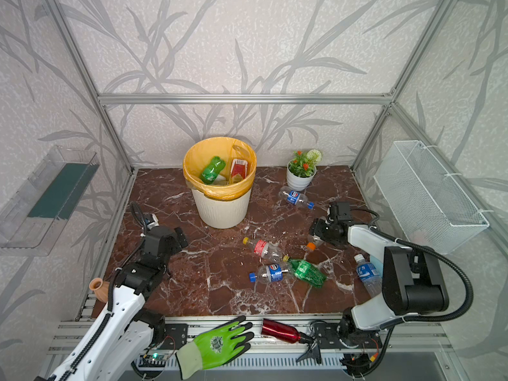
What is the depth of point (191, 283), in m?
0.86
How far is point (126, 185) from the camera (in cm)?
122.1
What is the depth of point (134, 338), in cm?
58.8
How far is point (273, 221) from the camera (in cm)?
103.1
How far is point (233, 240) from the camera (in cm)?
97.2
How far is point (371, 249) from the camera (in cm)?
57.8
